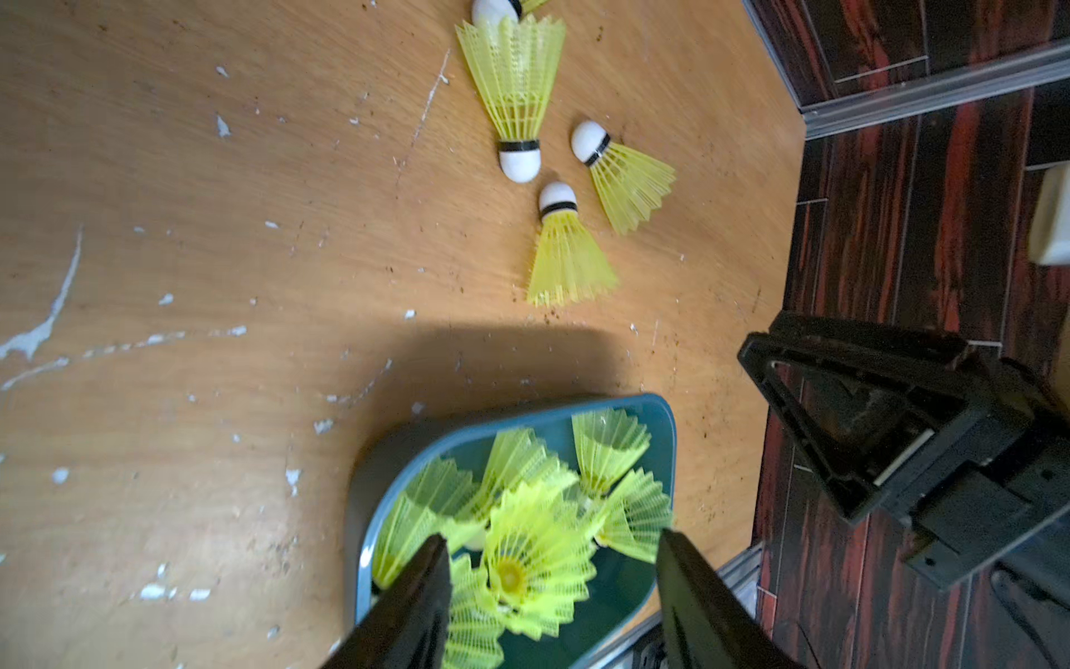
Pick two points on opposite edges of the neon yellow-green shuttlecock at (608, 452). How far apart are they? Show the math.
Actual size ~ 5.6 cm
Edge pixels: (577, 457), (648, 447)
Size in pixels = sqrt((648 - 577)**2 + (457 - 447)**2) = 72 px
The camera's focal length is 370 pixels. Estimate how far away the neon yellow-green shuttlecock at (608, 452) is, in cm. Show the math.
Distance from the camera = focal length * actual size / size in pixels = 370 * 5.6 / 72 = 28.8 cm
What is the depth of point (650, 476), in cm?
30.4
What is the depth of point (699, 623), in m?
0.064
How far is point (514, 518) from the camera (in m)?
0.225
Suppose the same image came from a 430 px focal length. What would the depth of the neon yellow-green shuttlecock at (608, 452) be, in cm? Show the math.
Distance from the camera = focal length * actual size / size in pixels = 430 * 5.6 / 72 = 33.4 cm
